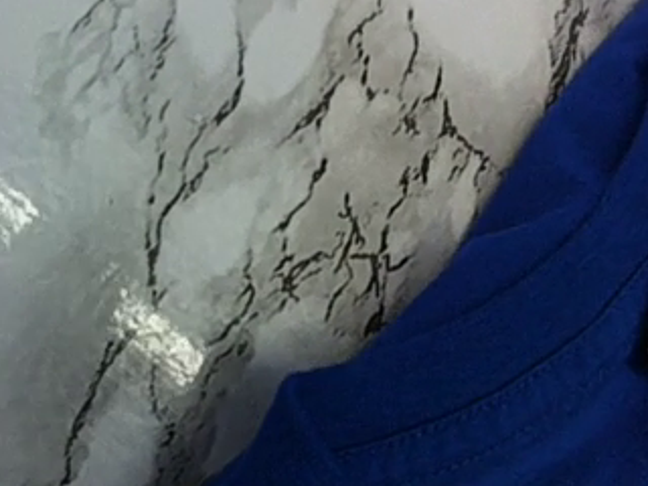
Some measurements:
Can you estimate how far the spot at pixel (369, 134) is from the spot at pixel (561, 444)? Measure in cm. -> 6.6 cm
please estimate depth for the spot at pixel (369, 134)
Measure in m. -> 0.128 m
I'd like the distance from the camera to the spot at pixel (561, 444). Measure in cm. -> 11.2 cm
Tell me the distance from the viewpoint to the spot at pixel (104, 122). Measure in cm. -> 11.0 cm
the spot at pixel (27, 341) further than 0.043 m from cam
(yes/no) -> yes
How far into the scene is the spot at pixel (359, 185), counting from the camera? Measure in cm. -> 12.7 cm
